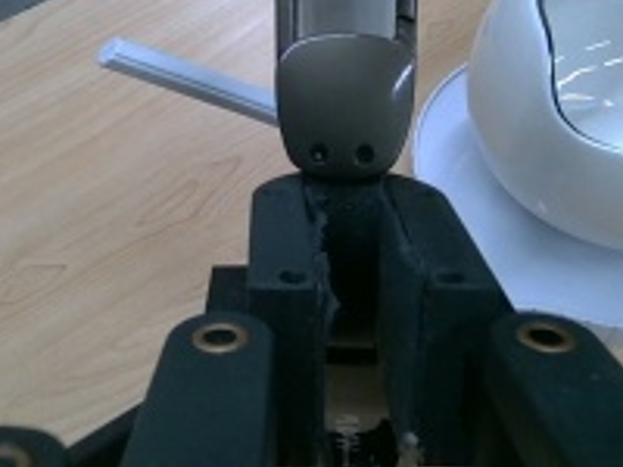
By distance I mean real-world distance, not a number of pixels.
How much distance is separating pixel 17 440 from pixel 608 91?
308mm

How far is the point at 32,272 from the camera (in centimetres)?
30.2

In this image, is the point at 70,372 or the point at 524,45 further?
the point at 70,372

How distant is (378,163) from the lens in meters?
0.112

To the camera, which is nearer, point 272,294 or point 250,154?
point 272,294

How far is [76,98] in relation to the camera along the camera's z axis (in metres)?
0.363

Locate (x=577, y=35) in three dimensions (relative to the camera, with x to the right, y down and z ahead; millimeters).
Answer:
(116, -87, 297)

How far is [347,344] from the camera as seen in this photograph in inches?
4.47

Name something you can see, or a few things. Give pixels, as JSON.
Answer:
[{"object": "metal keyring clip", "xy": [341, 107]}]

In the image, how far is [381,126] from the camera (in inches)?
4.23

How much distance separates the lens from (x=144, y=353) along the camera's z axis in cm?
28.0

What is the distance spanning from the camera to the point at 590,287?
27.9cm

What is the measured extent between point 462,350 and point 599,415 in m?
0.021

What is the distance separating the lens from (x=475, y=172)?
31.1 cm

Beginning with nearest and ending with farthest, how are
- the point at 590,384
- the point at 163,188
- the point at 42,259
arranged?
1. the point at 590,384
2. the point at 42,259
3. the point at 163,188

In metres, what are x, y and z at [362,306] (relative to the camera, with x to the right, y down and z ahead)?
(0.008, 0.012, 0.113)

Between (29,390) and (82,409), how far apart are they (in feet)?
0.081

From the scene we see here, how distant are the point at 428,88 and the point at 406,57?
0.270 m
